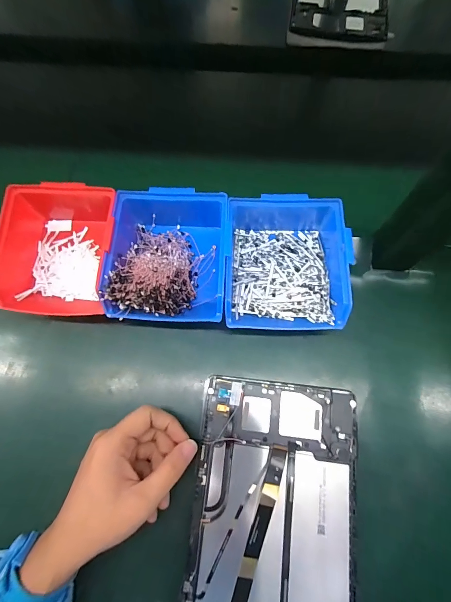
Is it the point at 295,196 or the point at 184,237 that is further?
the point at 184,237

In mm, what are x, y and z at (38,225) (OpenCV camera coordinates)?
(-227, -91, 375)

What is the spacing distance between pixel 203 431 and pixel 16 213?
0.308 metres

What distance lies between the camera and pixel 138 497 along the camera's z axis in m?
0.249

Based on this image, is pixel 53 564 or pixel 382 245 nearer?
pixel 53 564

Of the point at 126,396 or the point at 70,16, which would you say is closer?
the point at 126,396

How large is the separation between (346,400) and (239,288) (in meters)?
0.161

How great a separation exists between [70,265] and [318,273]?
0.288m

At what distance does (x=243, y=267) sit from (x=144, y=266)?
111mm

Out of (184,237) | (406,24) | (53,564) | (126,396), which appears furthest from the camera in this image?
(406,24)

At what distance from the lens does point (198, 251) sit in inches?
14.70

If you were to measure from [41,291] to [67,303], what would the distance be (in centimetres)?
3.9

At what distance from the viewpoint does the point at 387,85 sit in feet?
2.006

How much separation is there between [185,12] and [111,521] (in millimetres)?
1169

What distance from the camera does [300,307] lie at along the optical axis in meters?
0.336

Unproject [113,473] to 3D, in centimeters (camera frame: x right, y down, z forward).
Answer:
(-9.1, 14.0, 25.2)

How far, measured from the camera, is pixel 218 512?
290mm

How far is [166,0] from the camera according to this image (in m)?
0.826

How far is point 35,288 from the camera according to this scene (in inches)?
14.30

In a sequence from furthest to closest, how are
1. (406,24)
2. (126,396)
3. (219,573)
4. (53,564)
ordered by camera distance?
(406,24)
(126,396)
(219,573)
(53,564)

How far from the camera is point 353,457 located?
0.983ft

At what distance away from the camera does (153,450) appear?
0.984ft

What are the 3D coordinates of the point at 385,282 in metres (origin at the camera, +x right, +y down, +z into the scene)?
(0.191, -0.022, 0.370)
